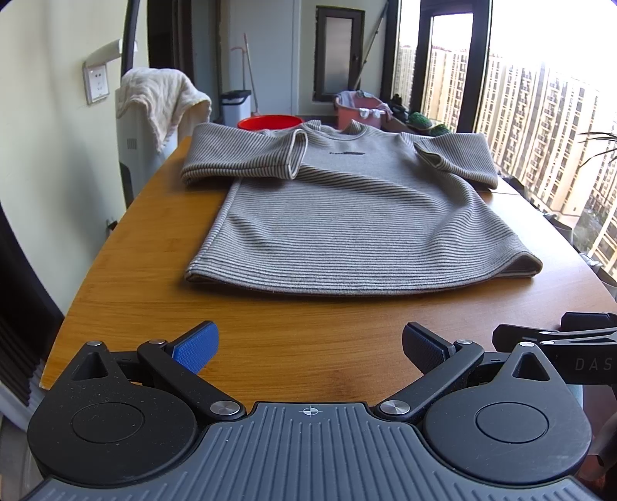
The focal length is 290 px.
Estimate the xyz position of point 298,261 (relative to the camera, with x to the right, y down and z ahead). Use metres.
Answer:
(-0.009, 0.005, 0.234)

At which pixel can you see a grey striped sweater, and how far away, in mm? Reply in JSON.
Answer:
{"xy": [339, 216], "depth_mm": 290}

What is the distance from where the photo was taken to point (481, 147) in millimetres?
390

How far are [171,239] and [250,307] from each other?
0.409 feet

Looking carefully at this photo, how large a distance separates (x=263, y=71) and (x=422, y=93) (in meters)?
1.36

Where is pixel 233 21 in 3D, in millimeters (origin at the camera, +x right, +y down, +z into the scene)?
(-645, -2005, 1810)

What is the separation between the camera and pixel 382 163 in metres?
0.41

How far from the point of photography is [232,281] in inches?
8.15

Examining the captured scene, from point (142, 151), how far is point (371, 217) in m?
0.49

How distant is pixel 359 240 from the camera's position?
0.856 feet

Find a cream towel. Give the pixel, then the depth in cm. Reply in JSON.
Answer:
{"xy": [162, 96], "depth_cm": 43.6}

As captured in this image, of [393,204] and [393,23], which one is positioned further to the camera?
[393,23]

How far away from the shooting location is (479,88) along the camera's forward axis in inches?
44.34

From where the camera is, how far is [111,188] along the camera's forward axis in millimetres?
651

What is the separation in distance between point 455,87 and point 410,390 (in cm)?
191.3

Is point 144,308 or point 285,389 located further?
point 144,308

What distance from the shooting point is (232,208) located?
0.29 meters

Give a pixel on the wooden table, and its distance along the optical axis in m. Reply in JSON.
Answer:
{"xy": [154, 293], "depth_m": 0.210}

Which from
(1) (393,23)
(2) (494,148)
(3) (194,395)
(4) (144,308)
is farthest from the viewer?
(1) (393,23)

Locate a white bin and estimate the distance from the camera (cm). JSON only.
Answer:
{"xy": [234, 106], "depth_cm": 183.9}

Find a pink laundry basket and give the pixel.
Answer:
(363, 108)

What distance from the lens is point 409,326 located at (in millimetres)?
135

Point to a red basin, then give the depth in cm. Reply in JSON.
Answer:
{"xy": [270, 122], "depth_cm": 142.2}
